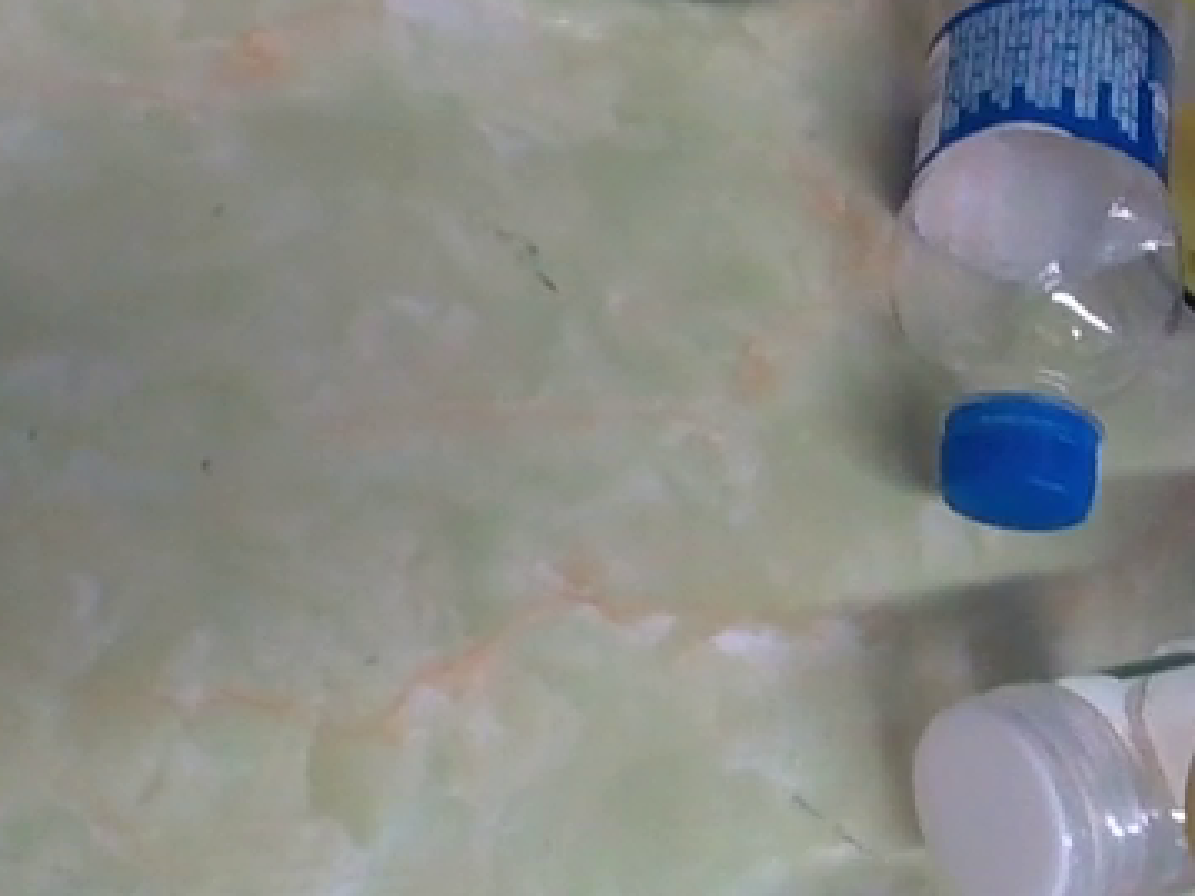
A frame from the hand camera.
Would the blue cap go between two walls 70 millimetres apart? Return a boolean.
Answer: true
What's the camera depth reading for the blue cap? Roughly is fine. Say it as you would aloud.
Answer: two hundred sixty millimetres
